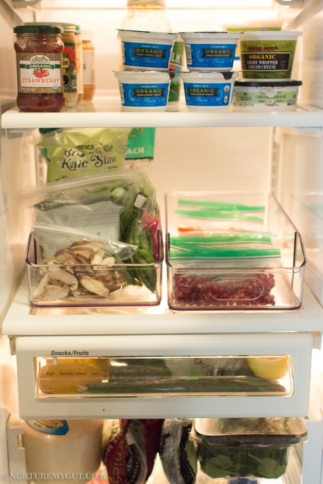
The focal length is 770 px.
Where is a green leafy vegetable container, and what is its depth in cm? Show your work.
Position in the image: (247, 445)
Opposite edges: (197, 450), (305, 439)
Apparent span = √((305 - 197)² + (450 - 439)²) = 109 px
Physical span ≈ 18.4 cm
Depth = focal length · physical span / apparent span = 770 · 18.4 / 109 = 130.0 cm
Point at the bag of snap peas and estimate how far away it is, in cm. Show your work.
Position in the image: (105, 213)
Opposite edges: (29, 188), (158, 238)
Apparent span = √((158 - 29)² + (238 - 188)²) = 138 px
Physical span ≈ 22.9 cm
Depth = focal length · physical span / apparent span = 770 · 22.9 / 138 = 127.8 cm
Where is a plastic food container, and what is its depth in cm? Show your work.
Position in the image: (231, 252)
Opposite edges: (166, 231), (303, 276)
Apparent span = √((303 - 166)² + (276 - 231)²) = 144 px
Physical span ≈ 23.9 cm
Depth = focal length · physical span / apparent span = 770 · 23.9 / 144 = 127.8 cm
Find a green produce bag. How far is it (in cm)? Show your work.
Position in the image: (83, 151)
Opposite edges: (41, 155), (126, 143)
Apparent span = √((126 - 41)² + (155 - 143)²) = 86 px
Physical span ≈ 14.7 cm
Depth = focal length · physical span / apparent span = 770 · 14.7 / 86 = 131.6 cm
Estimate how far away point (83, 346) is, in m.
1.20
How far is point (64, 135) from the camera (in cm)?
131.4
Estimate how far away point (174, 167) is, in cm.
155.9
